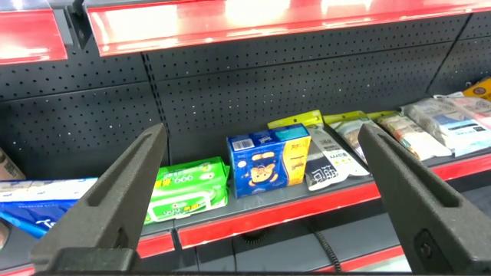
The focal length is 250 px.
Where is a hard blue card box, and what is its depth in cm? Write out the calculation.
Location: (268, 159)
Edge pixels: (231, 168), (306, 152)
Size in pixels = sqrt((306 - 231)**2 + (168 - 152)**2) = 77 px
Real size ~ 15.6 cm
Depth = focal length * real size / size in pixels = 250 * 15.6 / 77 = 50.6 cm
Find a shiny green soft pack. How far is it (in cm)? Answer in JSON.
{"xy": [188, 190], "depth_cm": 45.9}
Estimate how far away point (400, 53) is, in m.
0.672
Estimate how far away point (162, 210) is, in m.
0.474
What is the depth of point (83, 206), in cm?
7.8
